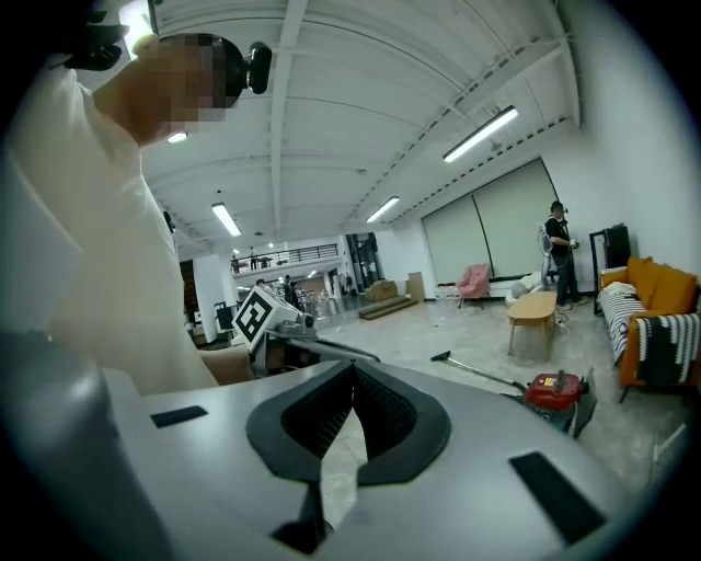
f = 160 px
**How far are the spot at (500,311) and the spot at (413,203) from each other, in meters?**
3.313

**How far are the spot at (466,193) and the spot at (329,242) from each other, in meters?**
4.449

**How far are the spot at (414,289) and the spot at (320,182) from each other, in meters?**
4.112

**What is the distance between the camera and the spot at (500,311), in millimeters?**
2378

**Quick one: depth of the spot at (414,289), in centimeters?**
509.1

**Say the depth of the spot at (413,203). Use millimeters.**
4088

